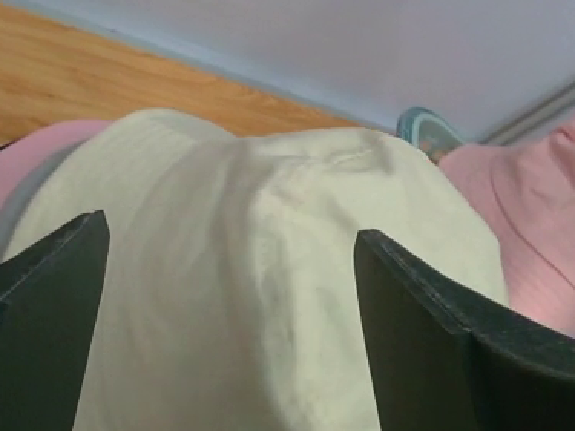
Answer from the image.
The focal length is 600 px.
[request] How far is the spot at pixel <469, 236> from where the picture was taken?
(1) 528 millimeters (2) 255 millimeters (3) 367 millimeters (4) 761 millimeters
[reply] 2
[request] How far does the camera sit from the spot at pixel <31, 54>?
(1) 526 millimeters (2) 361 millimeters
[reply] 1
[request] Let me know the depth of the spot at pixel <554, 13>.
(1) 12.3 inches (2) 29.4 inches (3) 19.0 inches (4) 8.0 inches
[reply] 2
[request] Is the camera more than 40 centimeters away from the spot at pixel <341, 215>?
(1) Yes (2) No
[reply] 2
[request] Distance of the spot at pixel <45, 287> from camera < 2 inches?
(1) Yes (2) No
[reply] 2
